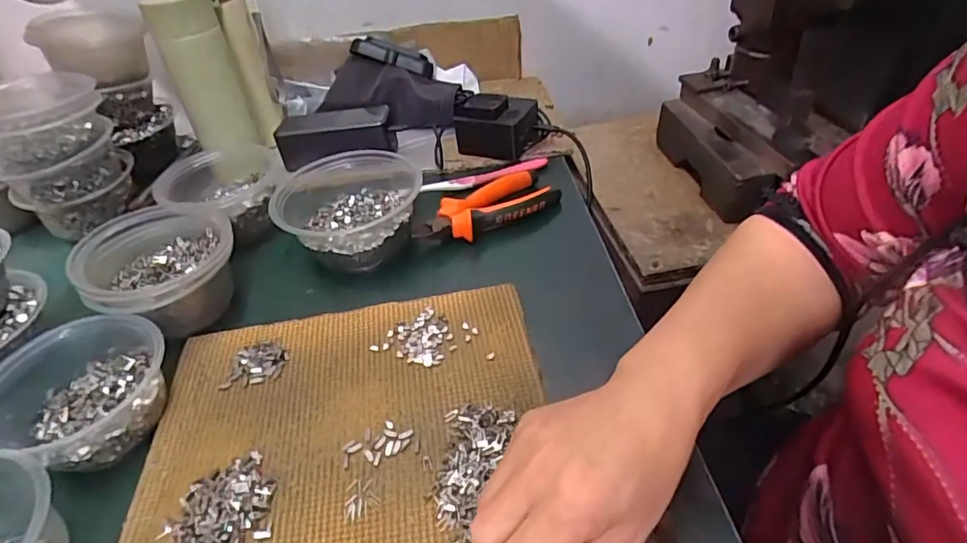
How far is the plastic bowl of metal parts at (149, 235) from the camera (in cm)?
46.2
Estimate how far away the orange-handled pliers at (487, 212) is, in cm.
53.8
